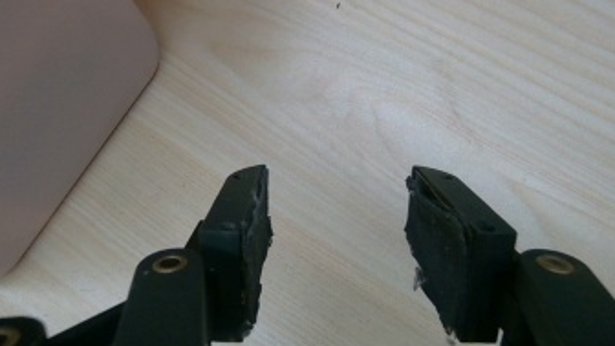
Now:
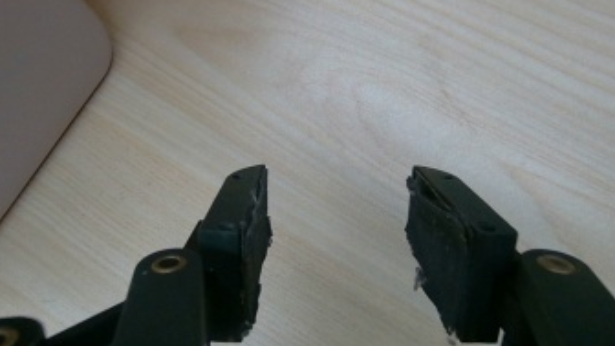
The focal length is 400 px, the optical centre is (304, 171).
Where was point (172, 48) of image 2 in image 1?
[208, 62]
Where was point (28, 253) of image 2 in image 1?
[70, 246]
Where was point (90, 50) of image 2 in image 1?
[136, 63]
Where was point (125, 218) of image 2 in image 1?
[161, 217]
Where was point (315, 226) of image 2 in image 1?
[335, 229]
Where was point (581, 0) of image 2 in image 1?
[580, 34]
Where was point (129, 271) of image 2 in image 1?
hidden
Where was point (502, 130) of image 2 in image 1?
[506, 149]
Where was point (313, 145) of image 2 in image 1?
[335, 156]
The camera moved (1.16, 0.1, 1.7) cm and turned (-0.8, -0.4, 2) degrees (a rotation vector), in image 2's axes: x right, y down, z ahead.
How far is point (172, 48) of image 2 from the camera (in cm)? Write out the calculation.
Same point in image 1: (208, 62)
Lens distortion: small
Corrected for the turn = (208, 62) rotated by (0.8, 0.4, -2) degrees = (207, 60)
Parallax in x = 207 - 172 = 35 px
Pixels from centre = 207 - 304 = -97 px
Depth = (focal length · move right - pixels from centre · move ahead) / parallax = (400 · 1.16 - (-97) · 1.7) / 35 = (464 - (-164.9)) / 35 = 628.9 / 35 = 18.0 cm
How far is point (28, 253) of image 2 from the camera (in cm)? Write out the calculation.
Same point in image 1: (70, 246)
Lens distortion: small
Corrected for the turn = (70, 246) rotated by (0.8, 0.4, -2) degrees = (77, 248)
Parallax in x = 77 - 28 = 49 px
Pixels from centre = 77 - 304 = -227 px
Depth = (focal length · move right - pixels from centre · move ahead) / parallax = (400 · 1.16 - (-227) · 1.7) / 49 = (464 - (-385.9)) / 49 = 849.9 / 49 = 17.3 cm
